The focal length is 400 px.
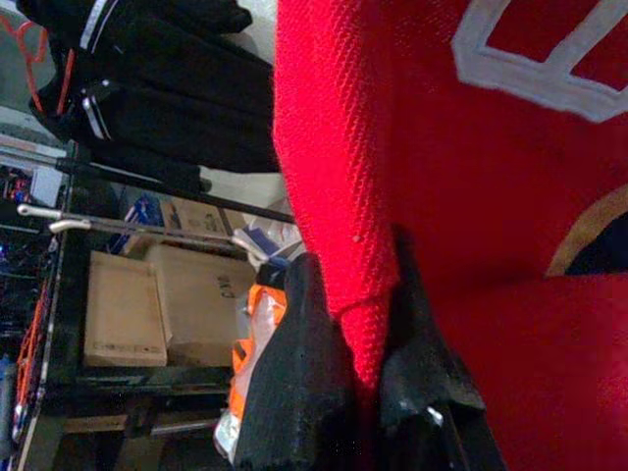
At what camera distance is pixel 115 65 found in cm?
81.6

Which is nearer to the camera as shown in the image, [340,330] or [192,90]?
[340,330]

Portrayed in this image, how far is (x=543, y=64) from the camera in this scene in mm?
130

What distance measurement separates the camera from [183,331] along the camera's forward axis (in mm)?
1084

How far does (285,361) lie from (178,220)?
145.0cm

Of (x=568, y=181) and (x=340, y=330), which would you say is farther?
(x=568, y=181)

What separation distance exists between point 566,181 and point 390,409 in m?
0.136

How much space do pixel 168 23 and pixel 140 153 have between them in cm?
29.1

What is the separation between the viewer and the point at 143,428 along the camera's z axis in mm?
1087

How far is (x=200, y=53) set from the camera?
84.8 cm

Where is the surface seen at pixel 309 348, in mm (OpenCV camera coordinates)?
(-1, 17, 60)

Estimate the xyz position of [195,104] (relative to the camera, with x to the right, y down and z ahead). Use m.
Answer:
(-0.273, -0.290, 0.894)

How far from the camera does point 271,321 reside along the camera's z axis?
87.6 cm

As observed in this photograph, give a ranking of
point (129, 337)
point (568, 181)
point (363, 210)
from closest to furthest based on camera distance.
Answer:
point (363, 210), point (568, 181), point (129, 337)

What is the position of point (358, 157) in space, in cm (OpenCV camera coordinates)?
(0.6, -1.2, 6.4)

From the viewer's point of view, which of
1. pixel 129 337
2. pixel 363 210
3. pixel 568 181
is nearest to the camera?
pixel 363 210

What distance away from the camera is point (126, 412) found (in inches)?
39.00

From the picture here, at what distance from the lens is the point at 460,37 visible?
0.379 feet

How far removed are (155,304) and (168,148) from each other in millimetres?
495

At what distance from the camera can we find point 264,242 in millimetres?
1323

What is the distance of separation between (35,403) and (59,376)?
6.4 centimetres

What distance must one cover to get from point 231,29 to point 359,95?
0.888m

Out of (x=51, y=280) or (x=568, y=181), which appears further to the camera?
(x=51, y=280)
